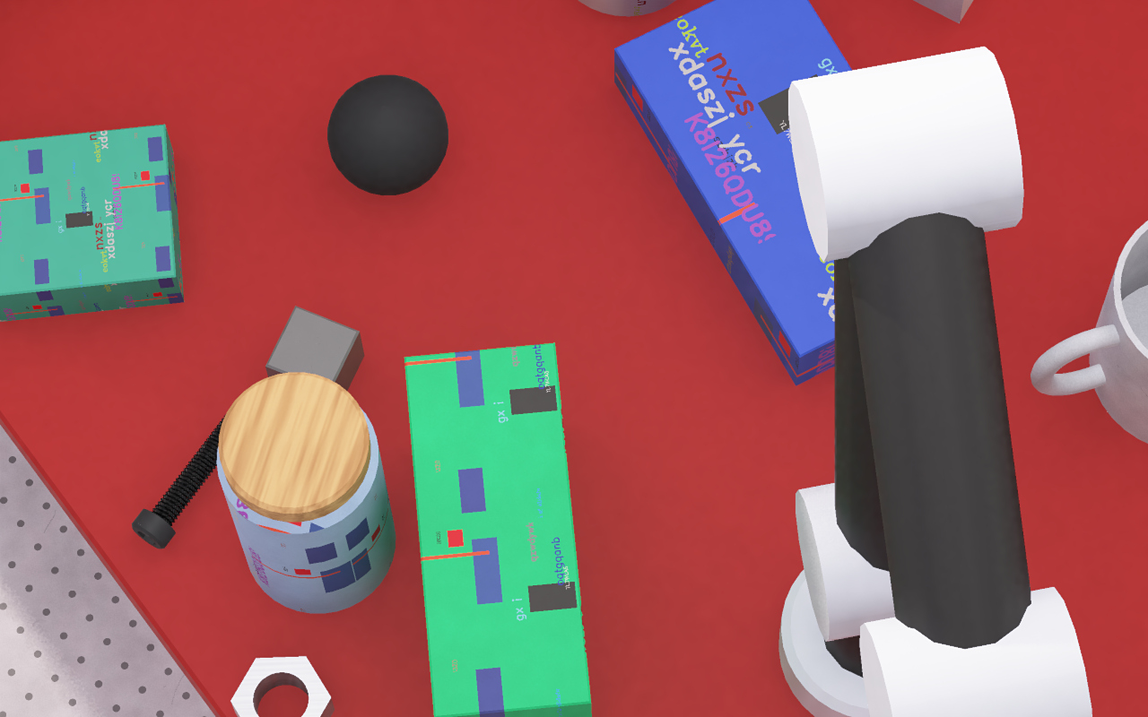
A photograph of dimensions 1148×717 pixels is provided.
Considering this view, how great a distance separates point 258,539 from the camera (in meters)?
1.45

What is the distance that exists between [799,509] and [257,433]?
0.23 m

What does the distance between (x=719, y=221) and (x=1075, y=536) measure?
217mm

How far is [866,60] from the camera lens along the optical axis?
1635 mm

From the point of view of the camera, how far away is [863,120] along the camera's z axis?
1.16 metres

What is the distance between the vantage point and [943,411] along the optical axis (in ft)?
3.84

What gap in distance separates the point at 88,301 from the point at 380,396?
14.3 cm

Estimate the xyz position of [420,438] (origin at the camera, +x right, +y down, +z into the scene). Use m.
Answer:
(-0.066, 0.034, 1.454)

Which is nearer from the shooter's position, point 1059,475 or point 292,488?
point 292,488

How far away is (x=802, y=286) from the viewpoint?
5.092 feet

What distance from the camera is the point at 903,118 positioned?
1157 mm

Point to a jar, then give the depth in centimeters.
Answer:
(307, 492), 141.2 centimeters

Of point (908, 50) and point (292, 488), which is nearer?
point (292, 488)

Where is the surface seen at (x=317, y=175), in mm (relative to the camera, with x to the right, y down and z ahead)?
(-122, -87, 1618)

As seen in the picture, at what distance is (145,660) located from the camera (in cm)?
237.6

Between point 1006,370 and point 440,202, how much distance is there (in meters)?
0.28

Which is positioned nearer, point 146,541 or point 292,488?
point 292,488

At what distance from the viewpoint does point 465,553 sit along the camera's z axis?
1.44m

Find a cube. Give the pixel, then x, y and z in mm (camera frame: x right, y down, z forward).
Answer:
[317, 349], at (-117, -4, 1550)
